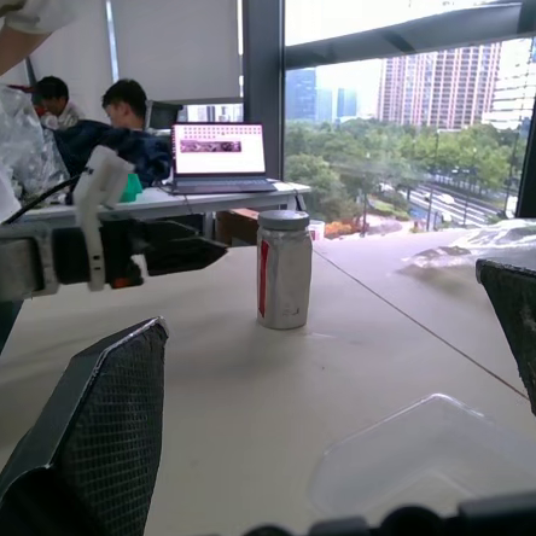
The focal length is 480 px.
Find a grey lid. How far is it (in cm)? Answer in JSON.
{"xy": [284, 220], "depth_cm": 44.1}
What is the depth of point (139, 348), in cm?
9.0
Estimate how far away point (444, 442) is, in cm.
30.8
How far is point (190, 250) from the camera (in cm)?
42.7
